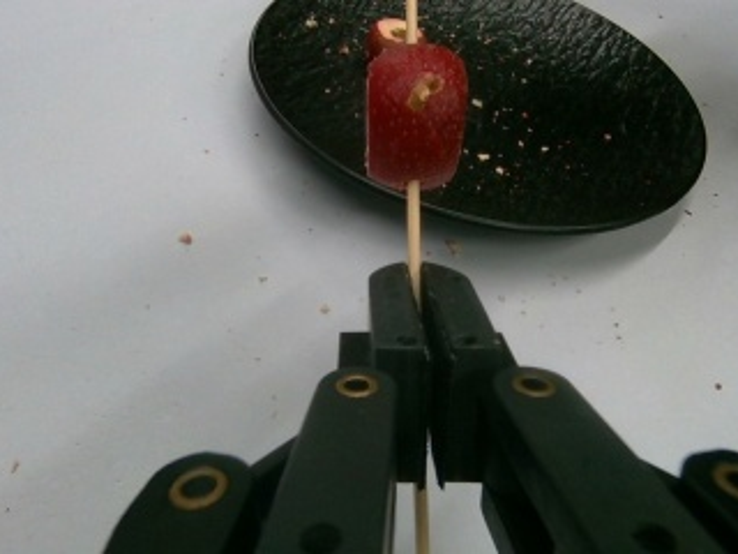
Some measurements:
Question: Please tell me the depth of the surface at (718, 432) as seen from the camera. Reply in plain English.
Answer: Roughly 6.2 inches.

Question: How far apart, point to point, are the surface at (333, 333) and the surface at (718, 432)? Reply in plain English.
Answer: Somewhere around 5.0 inches.

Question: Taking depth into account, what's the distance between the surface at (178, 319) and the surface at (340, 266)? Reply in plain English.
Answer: Roughly 2.2 inches in a straight line.

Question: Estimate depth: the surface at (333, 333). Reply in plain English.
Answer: It's roughly 6.4 inches from the lens.

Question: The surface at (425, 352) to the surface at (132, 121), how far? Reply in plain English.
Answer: 7.4 inches

